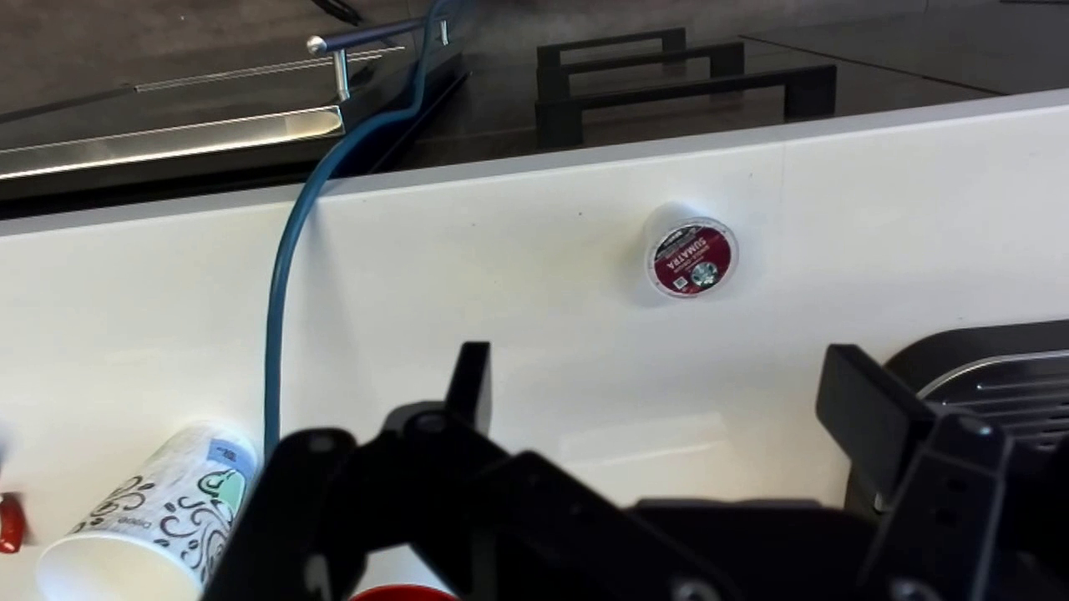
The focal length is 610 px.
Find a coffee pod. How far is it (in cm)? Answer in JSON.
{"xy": [692, 257], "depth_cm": 32.7}
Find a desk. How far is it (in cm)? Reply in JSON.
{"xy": [500, 275], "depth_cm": 38.0}
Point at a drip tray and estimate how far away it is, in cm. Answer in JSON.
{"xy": [1011, 376], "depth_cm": 37.6}
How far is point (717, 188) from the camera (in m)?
0.354
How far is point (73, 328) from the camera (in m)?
0.398
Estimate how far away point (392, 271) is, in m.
0.379
